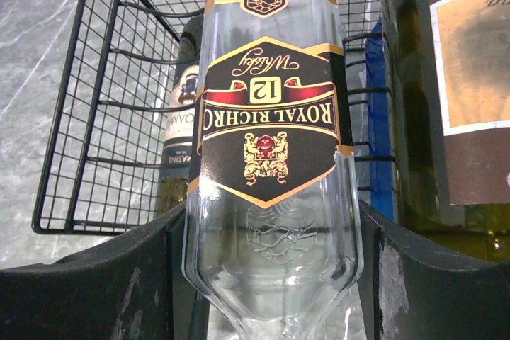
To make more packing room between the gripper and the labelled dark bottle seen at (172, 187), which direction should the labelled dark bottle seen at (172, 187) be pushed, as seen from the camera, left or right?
left
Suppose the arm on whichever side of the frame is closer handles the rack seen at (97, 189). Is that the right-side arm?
no
